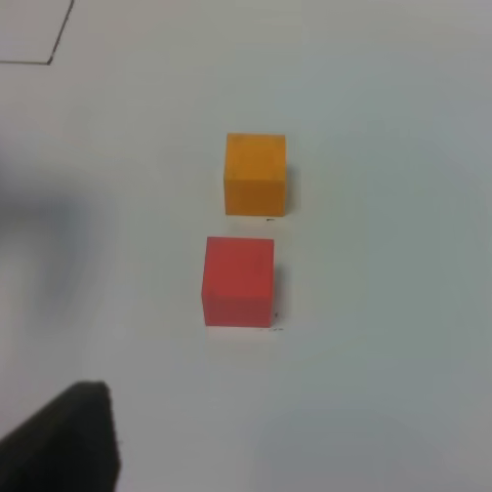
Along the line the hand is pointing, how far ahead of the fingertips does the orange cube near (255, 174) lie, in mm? approx. 299 millimetres
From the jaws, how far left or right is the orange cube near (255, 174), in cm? left by 2.5 centimetres
